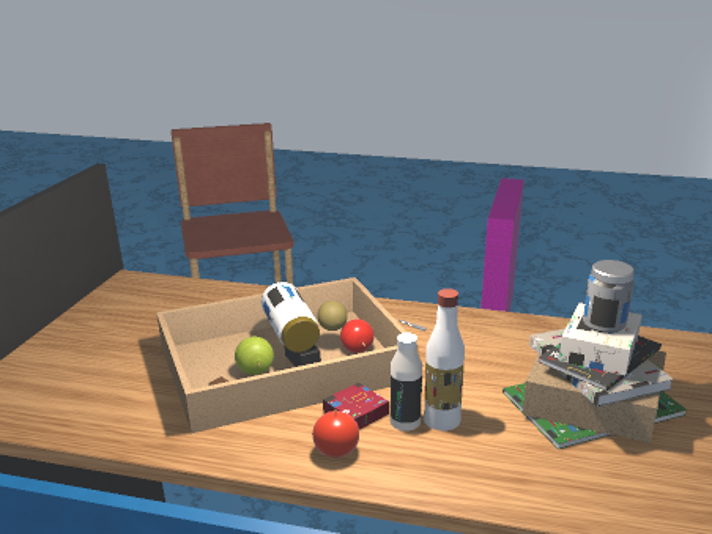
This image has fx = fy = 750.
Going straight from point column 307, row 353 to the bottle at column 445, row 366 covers 29 cm.
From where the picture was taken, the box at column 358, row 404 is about 121 cm away.
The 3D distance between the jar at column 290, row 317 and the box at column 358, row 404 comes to 20 cm.
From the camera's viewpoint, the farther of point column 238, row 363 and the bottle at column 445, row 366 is point column 238, row 363.
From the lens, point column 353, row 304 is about 156 cm away.
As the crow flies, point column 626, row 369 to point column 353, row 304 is 60 cm.
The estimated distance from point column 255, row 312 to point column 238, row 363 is 18 cm.
